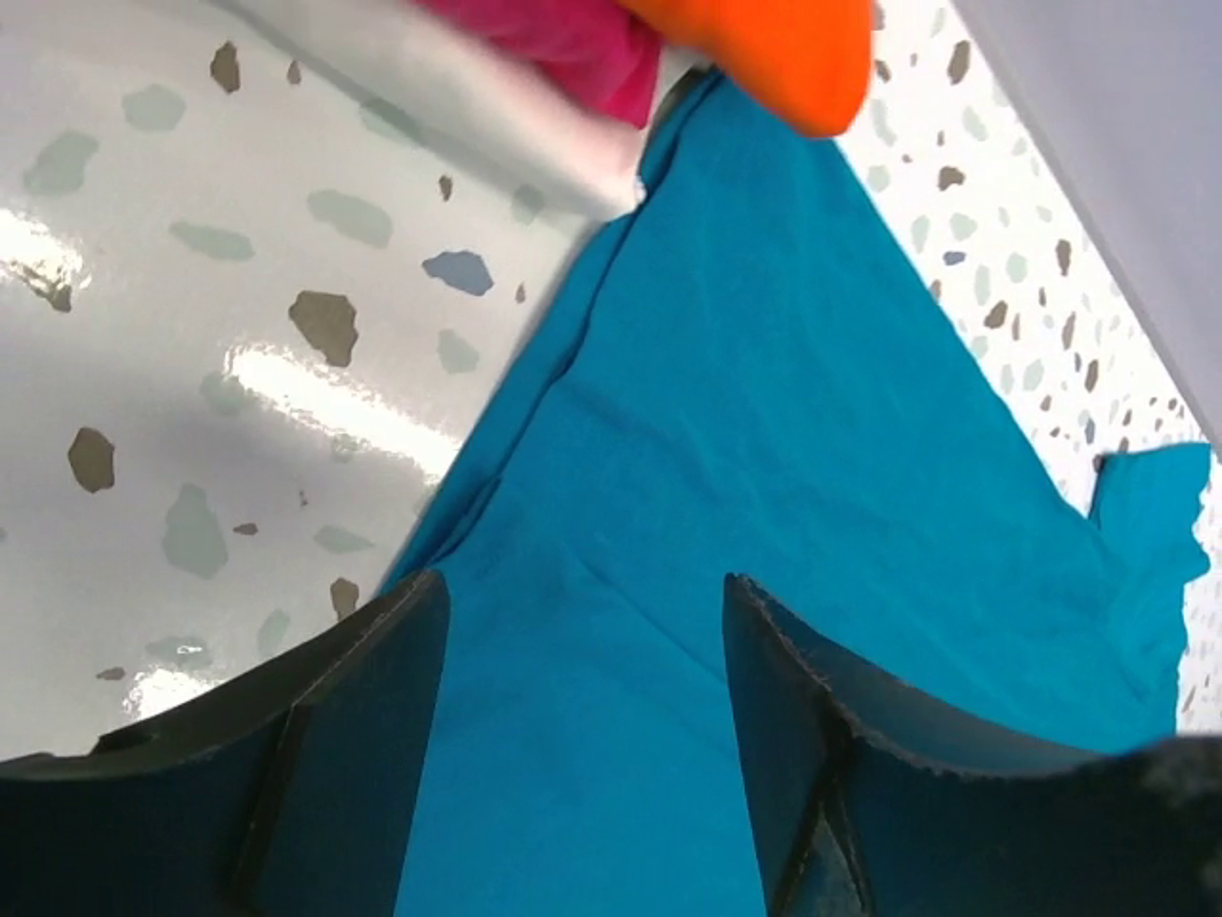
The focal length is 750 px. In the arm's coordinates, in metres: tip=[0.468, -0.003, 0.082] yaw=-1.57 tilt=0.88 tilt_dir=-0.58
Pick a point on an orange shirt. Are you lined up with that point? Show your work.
Orange shirt: at (774, 48)
Spot straight below the gripper: (446, 522)
Error right in the picture ~ 0.055 m
Error up in the picture ~ 0.116 m
Picture right, in the arm's axes = (cos(yaw), sin(yaw)) = (cos(-1.57), sin(-1.57)) = (0.001, -1.000)
Picture up, in the arm's axes = (-sin(yaw), cos(yaw)) = (1.000, 0.001)
Move = error right * picture right + error up * picture up = 0.055 * (0.001, -1.000) + 0.116 * (1.000, 0.001) = (0.116, -0.055) m
New position = tip + move = (0.468, -0.003) + (0.116, -0.055) = (0.584, -0.058) m
Distance to move = sqrt(0.116**2 + (-0.055)**2) = 0.128 m
Lined up (within 0.02 m)? 0.128 >= 0.02, so no
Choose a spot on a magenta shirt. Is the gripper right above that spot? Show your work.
Magenta shirt: at (564, 48)
Spot straight below the gripper: (446, 522)
Error right in the picture ~ 0.012 m
Error up in the picture ~ 0.113 m
Picture right, in the arm's axes = (cos(yaw), sin(yaw)) = (cos(-1.57), sin(-1.57)) = (0.001, -1.000)
Picture up, in the arm's axes = (-sin(yaw), cos(yaw)) = (1.000, 0.001)
Move = error right * picture right + error up * picture up = 0.012 * (0.001, -1.000) + 0.113 * (1.000, 0.001) = (0.113, -0.012) m
New position = tip + move = (0.468, -0.003) + (0.113, -0.012) = (0.581, -0.015) m
Distance to move = sqrt(0.113**2 + (-0.012)**2) = 0.114 m
Lined up (within 0.02 m)? 0.114 >= 0.02, so no
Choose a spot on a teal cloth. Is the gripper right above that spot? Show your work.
Teal cloth: at (764, 383)
Spot straight below the gripper: (446, 522)
Error right in the picture ~ 0.121 m
Error up in the picture ~ 0.037 m
Picture right, in the arm's axes = (cos(yaw), sin(yaw)) = (cos(-1.57), sin(-1.57)) = (0.001, -1.000)
Picture up, in the arm's axes = (-sin(yaw), cos(yaw)) = (1.000, 0.001)
Move = error right * picture right + error up * picture up = 0.121 * (0.001, -1.000) + 0.037 * (1.000, 0.001) = (0.037, -0.121) m
New position = tip + move = (0.468, -0.003) + (0.037, -0.121) = (0.505, -0.124) m
Distance to move = sqrt(0.037**2 + (-0.121)**2) = 0.127 m
Lined up (within 0.02 m)? 0.127 >= 0.02, so no
